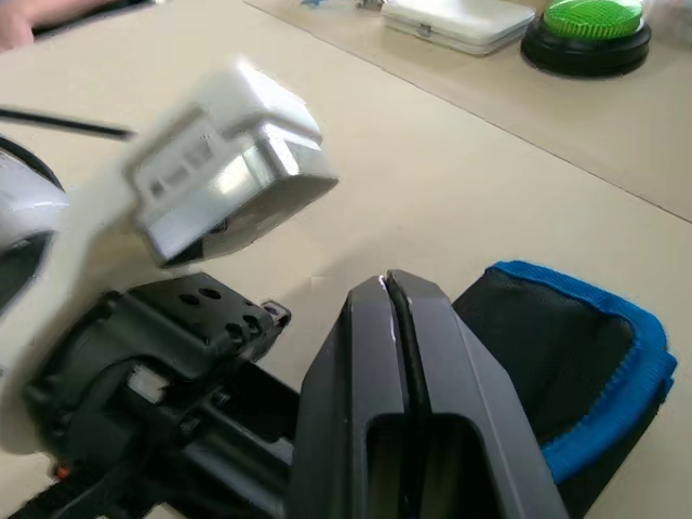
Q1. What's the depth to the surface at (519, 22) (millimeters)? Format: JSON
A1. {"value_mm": 326}

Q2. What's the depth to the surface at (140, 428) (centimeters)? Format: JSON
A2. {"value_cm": 8.9}

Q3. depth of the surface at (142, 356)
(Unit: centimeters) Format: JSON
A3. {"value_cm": 9.3}

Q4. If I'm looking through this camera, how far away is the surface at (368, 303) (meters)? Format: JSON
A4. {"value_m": 0.079}

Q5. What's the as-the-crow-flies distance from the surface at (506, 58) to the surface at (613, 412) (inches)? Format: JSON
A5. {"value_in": 10.9}

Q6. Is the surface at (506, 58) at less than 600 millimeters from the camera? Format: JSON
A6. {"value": true}

